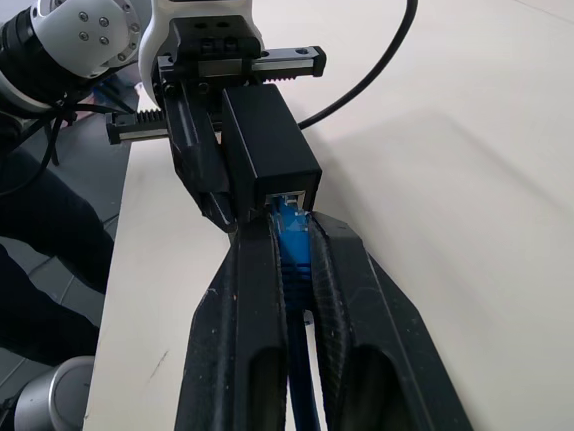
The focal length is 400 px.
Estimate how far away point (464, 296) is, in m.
0.183
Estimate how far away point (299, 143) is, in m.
0.122
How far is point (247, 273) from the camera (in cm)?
6.9
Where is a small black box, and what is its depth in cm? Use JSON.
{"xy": [272, 161], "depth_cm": 11.5}
